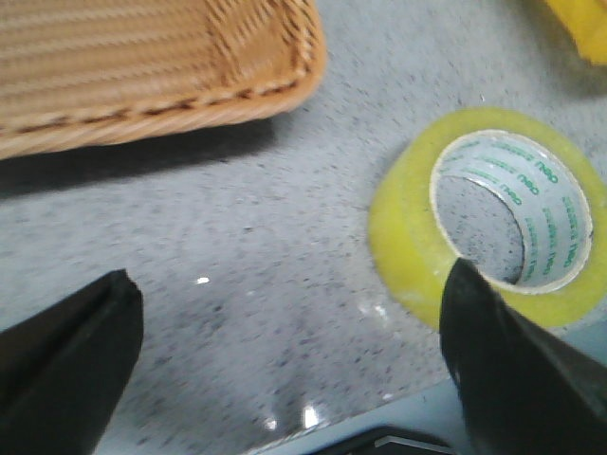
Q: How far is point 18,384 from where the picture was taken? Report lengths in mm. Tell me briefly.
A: From the lens, point 18,384 is about 64 mm away.
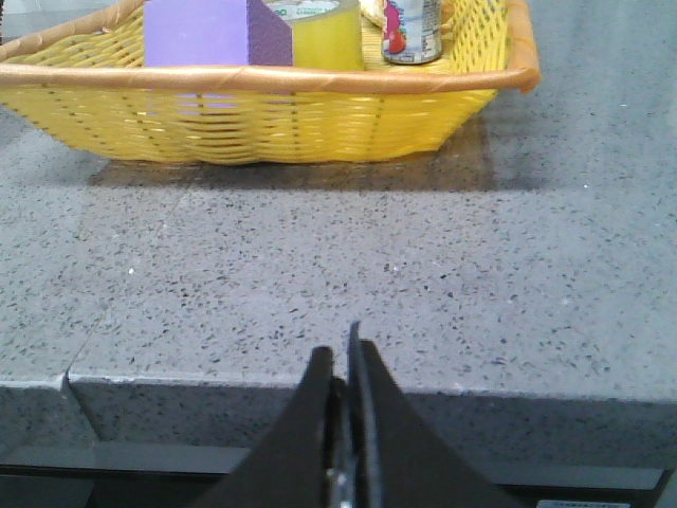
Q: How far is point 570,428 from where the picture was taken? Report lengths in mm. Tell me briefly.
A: From the lens, point 570,428 is about 172 mm away.
